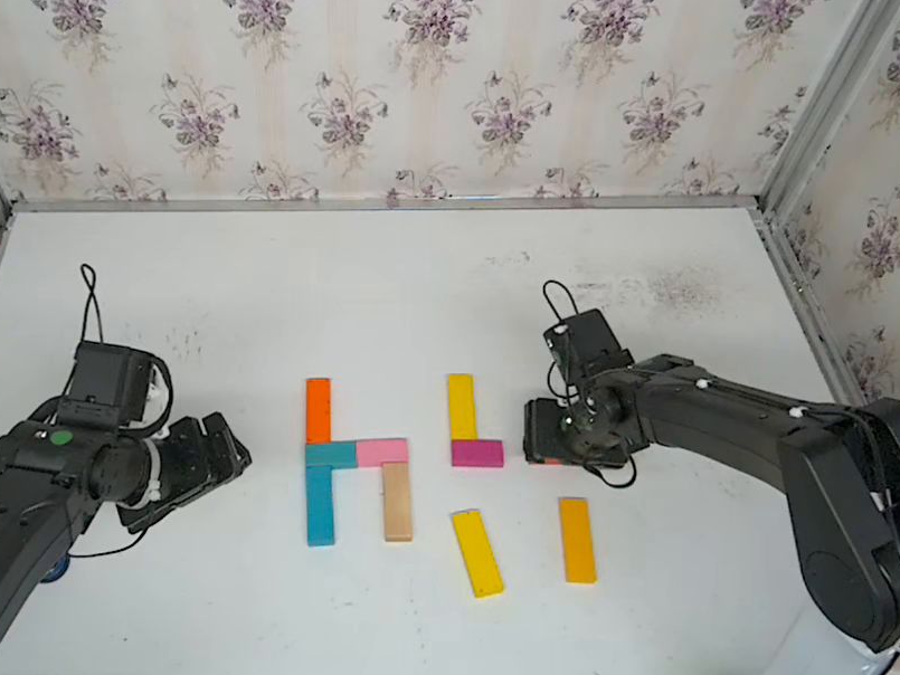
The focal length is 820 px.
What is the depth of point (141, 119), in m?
1.15
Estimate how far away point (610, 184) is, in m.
1.26
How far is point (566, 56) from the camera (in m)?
1.09
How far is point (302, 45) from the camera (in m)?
1.08
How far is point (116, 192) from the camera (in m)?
1.24
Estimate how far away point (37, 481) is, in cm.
55.4
